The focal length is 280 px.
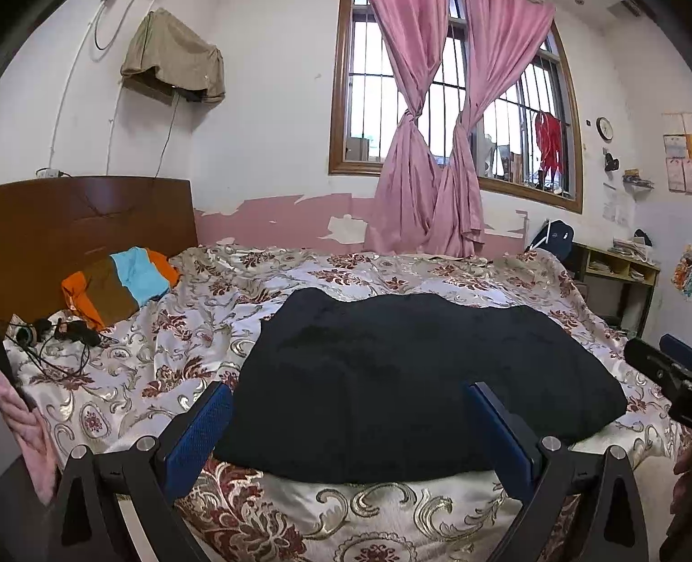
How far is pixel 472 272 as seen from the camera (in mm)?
1261

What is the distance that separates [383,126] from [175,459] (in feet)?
5.83

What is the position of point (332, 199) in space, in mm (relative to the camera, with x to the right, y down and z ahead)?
(-76, -474, 1574)

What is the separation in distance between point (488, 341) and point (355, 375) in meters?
0.19

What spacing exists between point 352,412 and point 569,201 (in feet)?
6.85

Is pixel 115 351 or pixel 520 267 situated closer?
pixel 115 351

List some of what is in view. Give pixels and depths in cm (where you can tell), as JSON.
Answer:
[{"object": "folded black garment", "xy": [411, 378], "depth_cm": 29.9}, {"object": "wooden headboard", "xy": [81, 226]}, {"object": "floral bedspread", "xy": [180, 352], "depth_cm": 54.2}]

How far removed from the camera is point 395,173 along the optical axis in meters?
1.48

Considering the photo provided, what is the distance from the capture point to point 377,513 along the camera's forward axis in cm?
21.7

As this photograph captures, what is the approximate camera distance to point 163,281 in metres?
0.92

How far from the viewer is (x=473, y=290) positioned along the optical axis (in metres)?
0.79

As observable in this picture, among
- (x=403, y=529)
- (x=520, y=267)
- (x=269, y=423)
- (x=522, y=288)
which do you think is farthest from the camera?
(x=520, y=267)

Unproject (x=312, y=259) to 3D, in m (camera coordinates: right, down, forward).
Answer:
(-0.150, -0.098, 1.269)

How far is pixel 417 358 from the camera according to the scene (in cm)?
32.4

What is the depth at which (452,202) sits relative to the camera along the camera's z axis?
1.47m

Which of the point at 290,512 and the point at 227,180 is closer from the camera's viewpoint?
the point at 290,512

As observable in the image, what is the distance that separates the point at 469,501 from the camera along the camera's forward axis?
0.22 metres

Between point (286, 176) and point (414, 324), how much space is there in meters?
1.42
